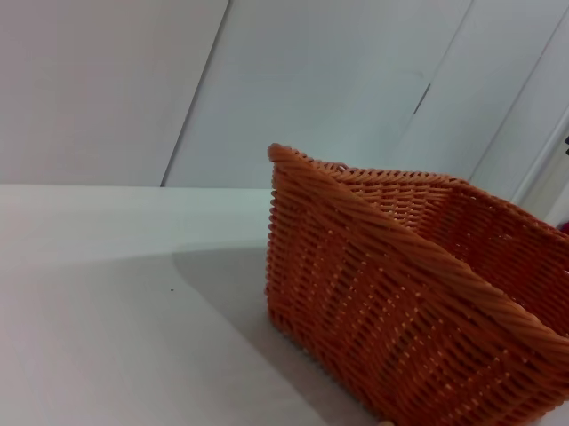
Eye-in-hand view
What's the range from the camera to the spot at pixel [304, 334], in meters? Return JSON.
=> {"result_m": 0.341}
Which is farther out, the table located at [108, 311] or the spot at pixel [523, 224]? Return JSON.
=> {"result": "spot at pixel [523, 224]"}
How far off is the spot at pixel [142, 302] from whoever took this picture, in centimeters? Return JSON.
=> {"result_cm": 33.0}
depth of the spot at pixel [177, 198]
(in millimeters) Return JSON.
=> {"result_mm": 489}
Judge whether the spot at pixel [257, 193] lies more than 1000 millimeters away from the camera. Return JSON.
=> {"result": false}
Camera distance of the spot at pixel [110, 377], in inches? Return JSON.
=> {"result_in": 10.4}
